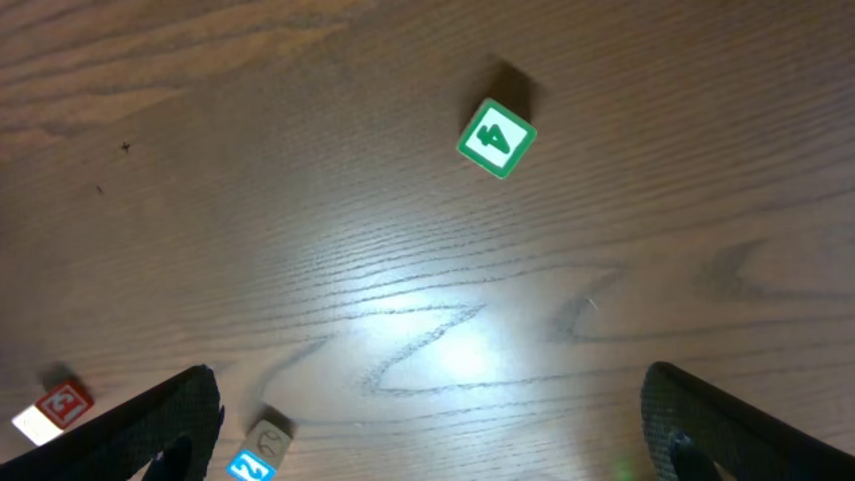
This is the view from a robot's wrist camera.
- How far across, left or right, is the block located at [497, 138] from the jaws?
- right by 3.5 centimetres
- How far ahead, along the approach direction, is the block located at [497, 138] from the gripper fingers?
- roughly 14.3 centimetres
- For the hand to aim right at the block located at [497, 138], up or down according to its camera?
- up
